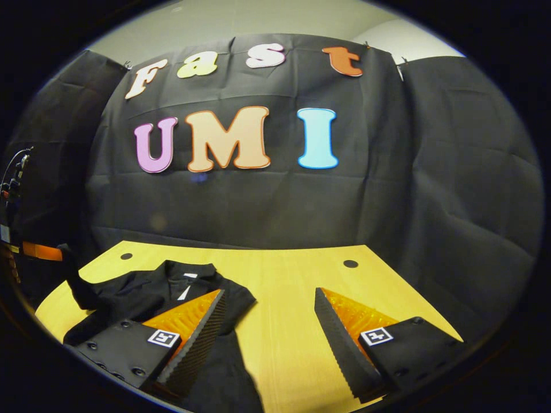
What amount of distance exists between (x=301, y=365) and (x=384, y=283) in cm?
38.0

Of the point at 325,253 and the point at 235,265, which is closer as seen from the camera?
the point at 235,265

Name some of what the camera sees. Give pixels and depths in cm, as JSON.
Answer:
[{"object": "table", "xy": [294, 275], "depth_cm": 52.6}, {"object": "garment", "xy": [144, 295], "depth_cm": 33.9}]

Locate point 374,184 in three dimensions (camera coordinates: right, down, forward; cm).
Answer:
(42.7, -11.5, 73.5)

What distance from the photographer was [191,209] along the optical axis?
0.804 metres

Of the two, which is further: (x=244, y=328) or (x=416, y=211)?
(x=416, y=211)

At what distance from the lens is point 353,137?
0.704 m

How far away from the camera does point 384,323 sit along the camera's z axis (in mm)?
75

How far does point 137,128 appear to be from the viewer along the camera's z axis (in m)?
0.710

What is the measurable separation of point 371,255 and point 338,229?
0.653 ft

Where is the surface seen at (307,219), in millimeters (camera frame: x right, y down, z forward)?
(138, 59, 787)

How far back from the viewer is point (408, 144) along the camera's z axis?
2.255ft

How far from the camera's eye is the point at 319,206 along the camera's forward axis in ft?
2.536

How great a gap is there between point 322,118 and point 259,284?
2.440 ft

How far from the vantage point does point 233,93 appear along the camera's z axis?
2.291 ft

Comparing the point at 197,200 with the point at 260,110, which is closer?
the point at 260,110

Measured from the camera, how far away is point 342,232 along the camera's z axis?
0.785 m

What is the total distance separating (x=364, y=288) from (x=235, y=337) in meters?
0.372
